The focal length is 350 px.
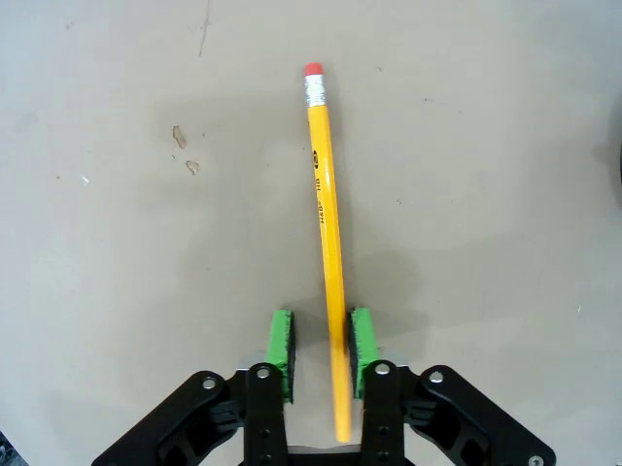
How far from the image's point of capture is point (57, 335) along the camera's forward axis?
163 mm

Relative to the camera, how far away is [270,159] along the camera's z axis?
13.9 cm

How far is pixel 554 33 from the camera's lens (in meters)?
0.121

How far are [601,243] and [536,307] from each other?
0.054 m

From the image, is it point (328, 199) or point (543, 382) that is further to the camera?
point (543, 382)

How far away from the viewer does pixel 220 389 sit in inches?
3.70

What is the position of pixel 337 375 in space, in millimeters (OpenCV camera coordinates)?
(13, 66, 158)

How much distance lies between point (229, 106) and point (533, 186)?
0.139 metres

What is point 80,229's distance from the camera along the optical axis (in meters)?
0.147

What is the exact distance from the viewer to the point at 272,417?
0.279ft

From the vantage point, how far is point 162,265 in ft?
0.494

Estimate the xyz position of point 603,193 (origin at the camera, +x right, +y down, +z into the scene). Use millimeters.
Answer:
(156, -22, 140)

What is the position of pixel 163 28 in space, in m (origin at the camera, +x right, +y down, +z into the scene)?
(-0.063, -0.089, 0.124)

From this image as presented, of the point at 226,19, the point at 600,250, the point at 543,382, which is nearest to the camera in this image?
the point at 226,19

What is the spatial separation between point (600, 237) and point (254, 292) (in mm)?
185

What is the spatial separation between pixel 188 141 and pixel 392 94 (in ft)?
0.281

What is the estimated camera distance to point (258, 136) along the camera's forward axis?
137mm

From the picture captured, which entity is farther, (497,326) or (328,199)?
(497,326)

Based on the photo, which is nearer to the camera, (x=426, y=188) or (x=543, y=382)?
(x=426, y=188)

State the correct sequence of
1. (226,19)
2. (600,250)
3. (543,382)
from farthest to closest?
1. (543,382)
2. (600,250)
3. (226,19)

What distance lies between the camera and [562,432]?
0.183m

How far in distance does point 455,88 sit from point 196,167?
11.3cm

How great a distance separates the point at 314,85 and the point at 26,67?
0.501ft
